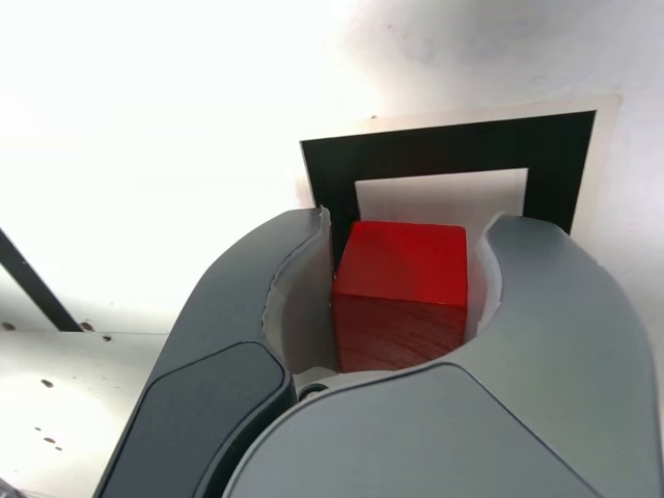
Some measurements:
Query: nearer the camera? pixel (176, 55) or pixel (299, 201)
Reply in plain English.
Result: Of pixel (176, 55) and pixel (299, 201), nearest the camera position is pixel (176, 55).
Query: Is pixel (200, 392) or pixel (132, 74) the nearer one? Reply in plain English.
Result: Pixel (200, 392) and pixel (132, 74) differ in depth, and the closer of them is pixel (200, 392).
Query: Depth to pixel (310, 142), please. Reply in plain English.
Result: The photo places pixel (310, 142) at a depth of 14.9 centimeters.
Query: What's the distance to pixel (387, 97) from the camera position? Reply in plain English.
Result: From the viewpoint of this photo, pixel (387, 97) is 13.4 centimeters away.
